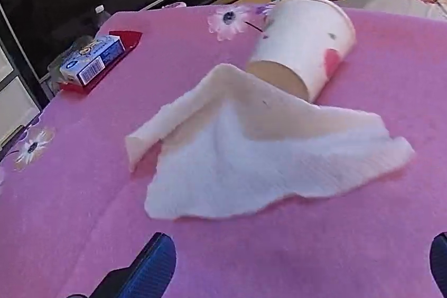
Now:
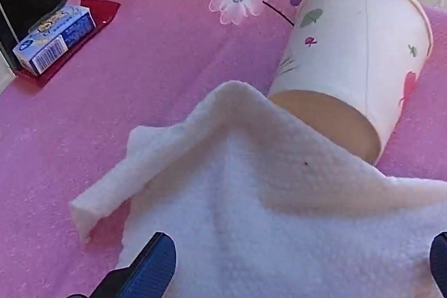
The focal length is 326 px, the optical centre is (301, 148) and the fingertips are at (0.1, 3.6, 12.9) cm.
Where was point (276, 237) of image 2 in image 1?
[252, 152]
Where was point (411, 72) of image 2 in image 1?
[331, 49]
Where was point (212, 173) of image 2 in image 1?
[214, 123]
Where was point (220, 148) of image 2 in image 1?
[218, 108]
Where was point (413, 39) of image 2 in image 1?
[333, 29]
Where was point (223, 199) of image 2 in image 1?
[220, 134]
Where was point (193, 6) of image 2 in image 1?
[196, 30]
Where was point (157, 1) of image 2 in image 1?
[168, 29]
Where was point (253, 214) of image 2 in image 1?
[238, 141]
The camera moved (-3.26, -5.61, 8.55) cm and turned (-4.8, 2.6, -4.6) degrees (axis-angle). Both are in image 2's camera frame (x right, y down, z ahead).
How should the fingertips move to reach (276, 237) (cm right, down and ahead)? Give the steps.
Match in image 1: (252, 152)
Lens distortion: small
Without the rotation = (252, 152) rotated by (4.8, -2.6, 4.6) degrees = (238, 120)
Disparity in y = 120 - 237 = -117 px
Pixels from centre = 120 - 148 = -28 px
Depth = (focal length * move down - pixels from centre * move ahead) / disparity = (326 * (-5.61) - (-28) * 8.55) / (-117) = (-1828.86 - (-239.4)) / (-117) = -1589.46 / (-117) = 13.6 cm
Right of the camera = (x - centre x) * depth / focal length = (276 - 301) * 13.6 / 326 = -1.0 cm
Down from the camera = (y - centre y) * depth / focal length = (237 - 148) * 13.6 / 326 = 3.7 cm
Offset = (right, down, depth) - fingertips = (-1.0, 3.7, 13.6) - (0.1, 3.6, 12.9) = (-1.1, 0.1, 0.7) cm
Would closing now pinch that exact spot? maybe
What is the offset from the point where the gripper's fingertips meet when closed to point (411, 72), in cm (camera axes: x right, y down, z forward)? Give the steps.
Match in image 1: (331, 49)
Lens distortion: small
Without the rotation = (331, 49) rotated by (4.8, -2.6, 4.6) degrees = (326, 21)
Disparity in x = 326 - 411 = -85 px
Pixels from centre = 326 - 301 = 25 px
Depth = (focal length * move right - pixels from centre * move ahead) / disparity = (326 * (-3.26) - 25 * 8.55) / (-85) = (-1062.76 - 213.75) / (-85) = -1276.51 / (-85) = 15.0 cm
Right of the camera ≈ 5.3 cm
Down from the camera ≈ -3.7 cm
Offset = (right, down, depth) - fingertips = (5.3, -3.7, 15.0) - (0.1, 3.6, 12.9) = (5.2, -7.3, 2.1) cm
Would closing now pinch that exact spot? no
